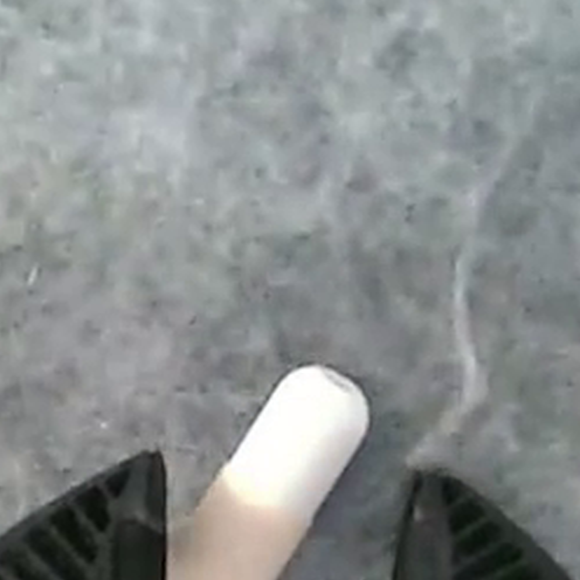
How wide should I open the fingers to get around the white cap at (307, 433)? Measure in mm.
13 millimeters.

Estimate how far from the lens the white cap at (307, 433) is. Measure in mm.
132 millimeters.

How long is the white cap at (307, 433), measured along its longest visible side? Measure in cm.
1.9 centimeters.

